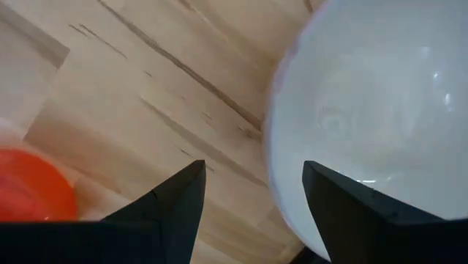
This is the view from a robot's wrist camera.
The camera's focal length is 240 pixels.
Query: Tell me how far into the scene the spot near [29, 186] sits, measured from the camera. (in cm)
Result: The z-distance from the camera to the spot near [29, 186] is 19.2 cm.
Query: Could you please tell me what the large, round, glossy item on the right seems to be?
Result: It looks like a white plate or shallow dish.
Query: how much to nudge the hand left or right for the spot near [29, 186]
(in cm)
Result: Laterally, the spot near [29, 186] lies away from the gripper tips by 17.5 cm left.
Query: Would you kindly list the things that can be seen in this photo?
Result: There is a white round dish, a red-orange rounded object, a surface with a wood-grain look, and two dark gripper fingers.
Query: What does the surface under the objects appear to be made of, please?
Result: It appears to be made of wood, with visible grain and dark streaks.
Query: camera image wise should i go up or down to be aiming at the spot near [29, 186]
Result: To point straight at the spot near [29, 186], the robot's hand shifts in its camera picture down.
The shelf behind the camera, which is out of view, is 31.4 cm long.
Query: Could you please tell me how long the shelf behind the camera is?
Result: It is 31.4 cm long.
